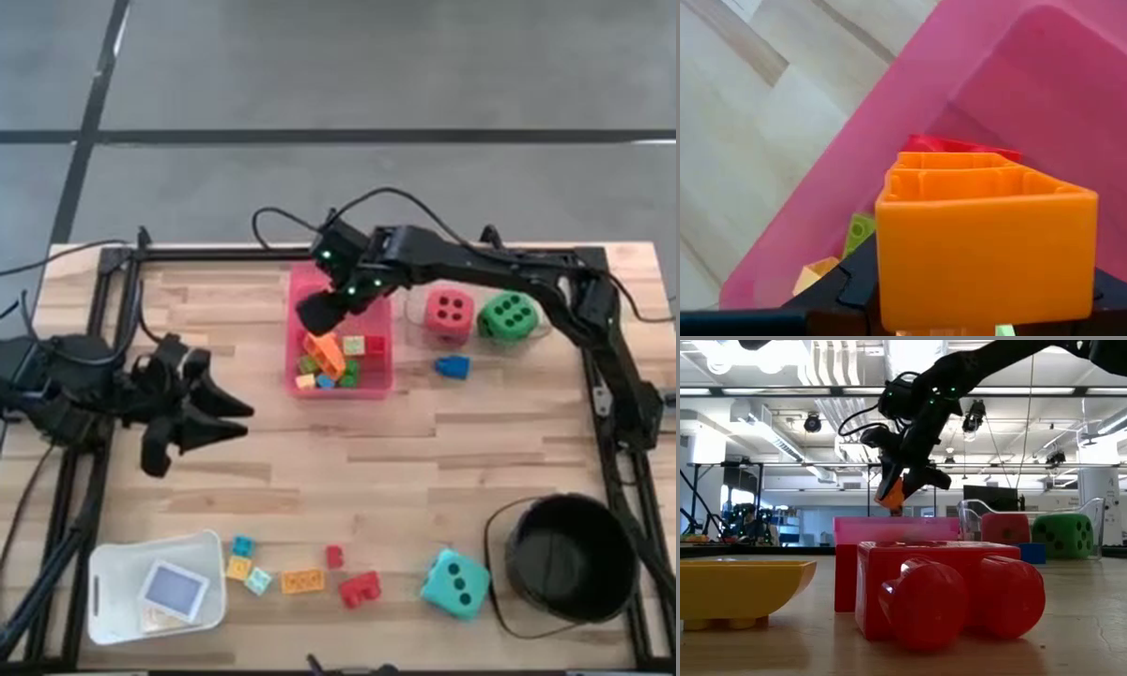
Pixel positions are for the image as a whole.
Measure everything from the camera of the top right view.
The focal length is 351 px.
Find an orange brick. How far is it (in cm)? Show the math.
Location: (986, 243)
Edges: (879, 241), (1096, 241)
Size in pixels = 1096 - 879 = 217 px
Actual size ~ 3.5 cm
Distance from the camera = focal length * actual size / size in pixels = 351 * 3.5 / 217 = 5.7 cm
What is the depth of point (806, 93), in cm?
24.6
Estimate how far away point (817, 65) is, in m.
0.245
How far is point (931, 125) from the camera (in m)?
0.218
